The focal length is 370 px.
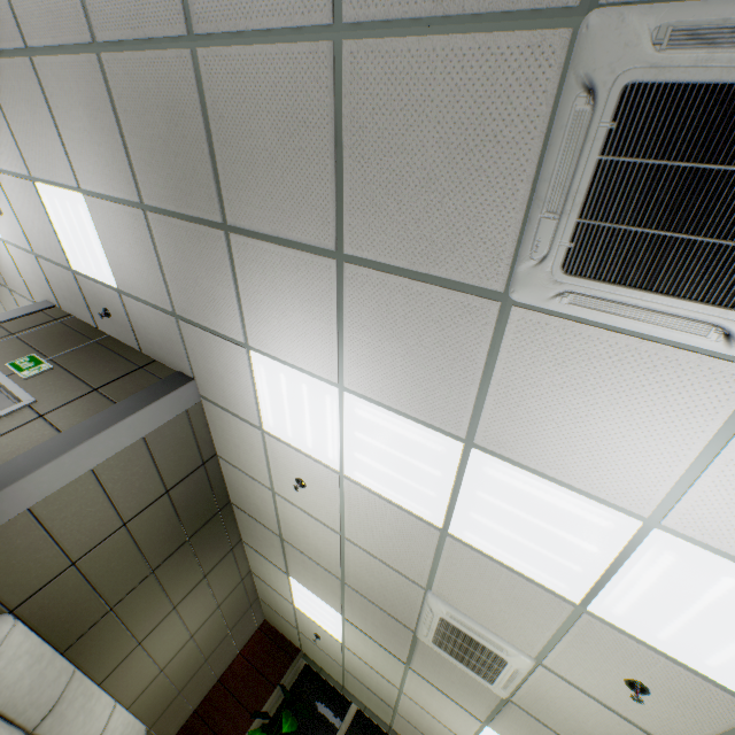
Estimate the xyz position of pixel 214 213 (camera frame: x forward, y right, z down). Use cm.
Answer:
(262, -109, -110)

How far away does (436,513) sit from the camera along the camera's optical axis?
2.87 metres

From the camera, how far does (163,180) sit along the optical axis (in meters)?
2.75

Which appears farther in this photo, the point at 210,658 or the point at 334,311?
the point at 210,658

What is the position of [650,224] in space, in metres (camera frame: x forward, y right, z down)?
(1.32, 1.01, -0.51)

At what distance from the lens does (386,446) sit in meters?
2.81

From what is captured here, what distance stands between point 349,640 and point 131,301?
5427 millimetres

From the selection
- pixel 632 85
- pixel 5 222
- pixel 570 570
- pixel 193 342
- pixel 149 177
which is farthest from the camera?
pixel 5 222

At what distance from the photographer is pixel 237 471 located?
466 centimetres

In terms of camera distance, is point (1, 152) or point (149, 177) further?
point (1, 152)

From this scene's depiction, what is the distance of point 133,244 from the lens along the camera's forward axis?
11.2ft

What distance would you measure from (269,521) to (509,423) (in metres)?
3.90

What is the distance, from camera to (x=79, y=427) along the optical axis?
134 inches

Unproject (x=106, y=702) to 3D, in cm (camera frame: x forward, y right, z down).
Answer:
(439, -312, 400)

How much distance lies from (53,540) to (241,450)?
5.84 feet

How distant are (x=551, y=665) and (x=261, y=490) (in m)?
3.33

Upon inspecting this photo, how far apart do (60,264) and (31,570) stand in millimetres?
3491

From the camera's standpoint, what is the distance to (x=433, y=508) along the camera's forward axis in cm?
285

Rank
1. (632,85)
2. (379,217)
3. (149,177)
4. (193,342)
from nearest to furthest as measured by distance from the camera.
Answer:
1. (632,85)
2. (379,217)
3. (149,177)
4. (193,342)

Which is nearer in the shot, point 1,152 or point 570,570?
point 570,570

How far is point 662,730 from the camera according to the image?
2.64 meters

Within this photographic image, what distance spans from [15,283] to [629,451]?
27.3ft

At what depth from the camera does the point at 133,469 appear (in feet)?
12.5
